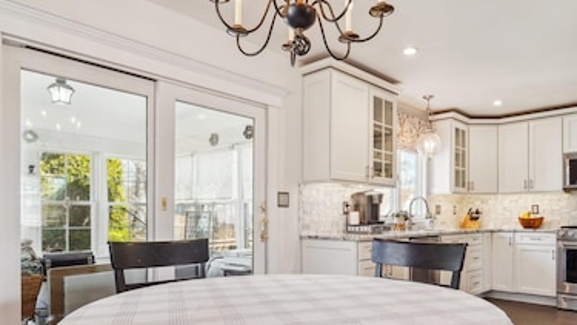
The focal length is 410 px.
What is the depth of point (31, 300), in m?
2.254
